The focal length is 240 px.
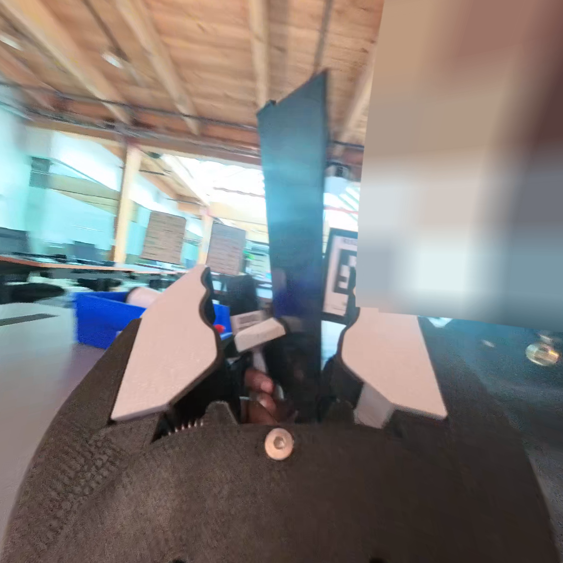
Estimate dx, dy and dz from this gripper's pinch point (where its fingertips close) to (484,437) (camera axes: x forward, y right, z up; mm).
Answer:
(-90, 47, -45)

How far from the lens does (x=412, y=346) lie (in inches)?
2.98

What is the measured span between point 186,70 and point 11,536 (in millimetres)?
4386

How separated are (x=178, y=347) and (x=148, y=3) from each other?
12.811 ft

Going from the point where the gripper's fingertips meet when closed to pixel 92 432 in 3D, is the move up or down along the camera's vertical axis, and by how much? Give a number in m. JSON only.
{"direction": "down", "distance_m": 0.045}

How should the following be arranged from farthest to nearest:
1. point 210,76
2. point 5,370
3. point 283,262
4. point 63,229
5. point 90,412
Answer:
point 63,229 → point 210,76 → point 5,370 → point 283,262 → point 90,412

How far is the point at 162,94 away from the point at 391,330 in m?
4.982

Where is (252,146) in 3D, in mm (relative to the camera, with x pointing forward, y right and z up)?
(4330, -535, 2470)

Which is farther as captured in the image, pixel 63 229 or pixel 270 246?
pixel 63 229

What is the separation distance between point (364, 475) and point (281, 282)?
0.123m

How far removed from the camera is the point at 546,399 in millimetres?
162

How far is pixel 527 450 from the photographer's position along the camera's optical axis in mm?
151

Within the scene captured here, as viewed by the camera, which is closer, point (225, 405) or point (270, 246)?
point (225, 405)

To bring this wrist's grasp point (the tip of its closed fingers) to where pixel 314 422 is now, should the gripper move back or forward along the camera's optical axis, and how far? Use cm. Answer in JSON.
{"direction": "forward", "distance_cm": 3.5}

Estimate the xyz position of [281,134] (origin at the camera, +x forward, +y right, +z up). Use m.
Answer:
(0.122, 0.000, 0.076)

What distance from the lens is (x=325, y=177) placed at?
107 mm

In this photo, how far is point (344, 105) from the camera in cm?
330.3

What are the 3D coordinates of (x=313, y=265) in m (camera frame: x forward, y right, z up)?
(0.130, 0.017, 0.009)

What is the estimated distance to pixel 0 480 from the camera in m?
0.190

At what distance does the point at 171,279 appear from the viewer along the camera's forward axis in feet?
14.681

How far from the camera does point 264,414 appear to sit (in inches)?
7.33

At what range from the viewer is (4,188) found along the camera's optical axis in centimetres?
408.8

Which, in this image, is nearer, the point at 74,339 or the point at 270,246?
the point at 270,246

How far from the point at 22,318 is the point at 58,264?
1.840m

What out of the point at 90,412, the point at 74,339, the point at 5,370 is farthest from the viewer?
the point at 74,339

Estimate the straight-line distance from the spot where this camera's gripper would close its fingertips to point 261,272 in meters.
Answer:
4.406

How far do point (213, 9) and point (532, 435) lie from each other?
3661 mm
